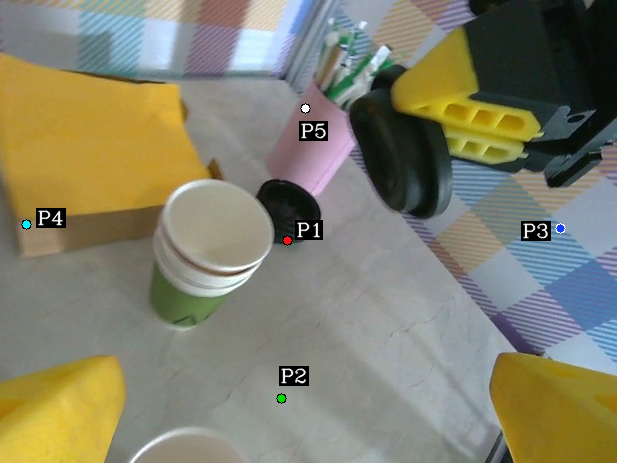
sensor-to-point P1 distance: 48.9 cm
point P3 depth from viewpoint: 58.2 cm
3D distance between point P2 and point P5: 36.3 cm
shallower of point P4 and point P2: point P4
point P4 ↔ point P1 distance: 27.5 cm
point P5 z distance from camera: 51.4 cm
